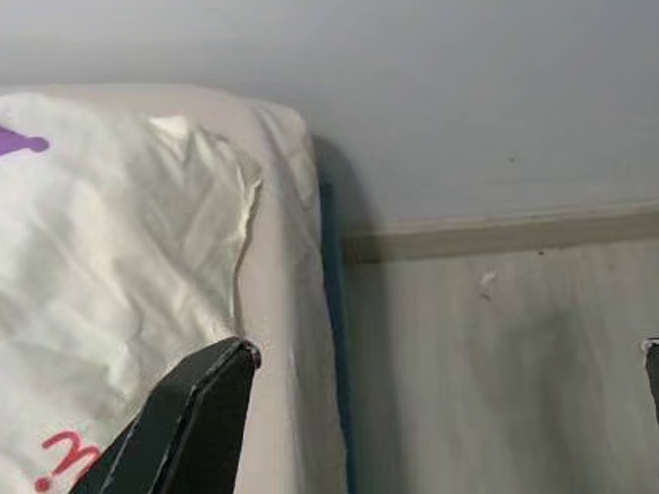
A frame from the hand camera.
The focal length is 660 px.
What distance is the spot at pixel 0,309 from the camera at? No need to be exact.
0.38 m
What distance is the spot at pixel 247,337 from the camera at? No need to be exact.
0.45 m
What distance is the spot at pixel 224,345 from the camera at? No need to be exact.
0.11 m
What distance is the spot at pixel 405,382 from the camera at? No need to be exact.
0.83 m
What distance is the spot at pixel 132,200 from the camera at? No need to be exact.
0.43 m
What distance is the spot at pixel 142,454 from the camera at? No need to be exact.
0.08 m
